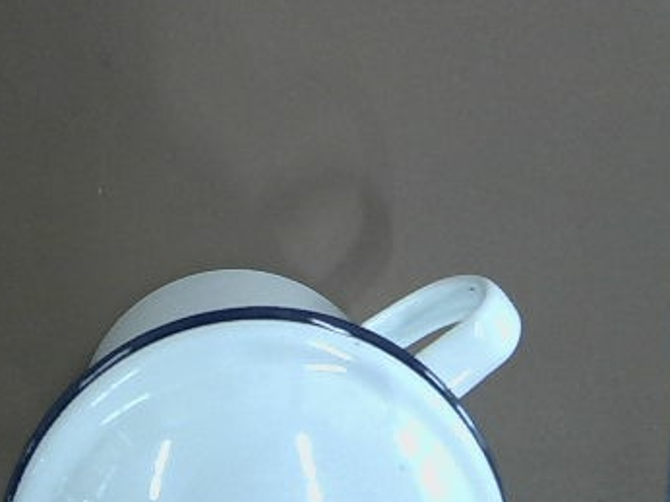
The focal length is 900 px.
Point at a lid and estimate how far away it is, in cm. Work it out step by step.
Pixel: (243, 475)
Edges: (18, 470), (492, 470)
Size in pixels = 492 - 18 = 474 px
True size ≈ 9.7 cm
Depth = focal length · true size / size in pixels = 900 · 9.7 / 474 = 18.4 cm
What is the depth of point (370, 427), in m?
0.178
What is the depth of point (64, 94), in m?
0.280
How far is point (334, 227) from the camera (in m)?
0.285
